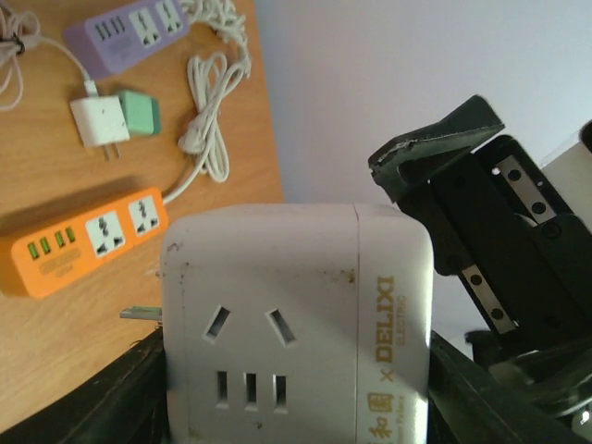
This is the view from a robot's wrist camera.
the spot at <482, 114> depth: 0.168 meters.
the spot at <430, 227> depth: 0.199 meters.
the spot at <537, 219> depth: 0.178 meters.
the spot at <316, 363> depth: 0.071 meters.
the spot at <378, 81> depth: 0.679 meters.
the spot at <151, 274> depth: 0.412 meters.
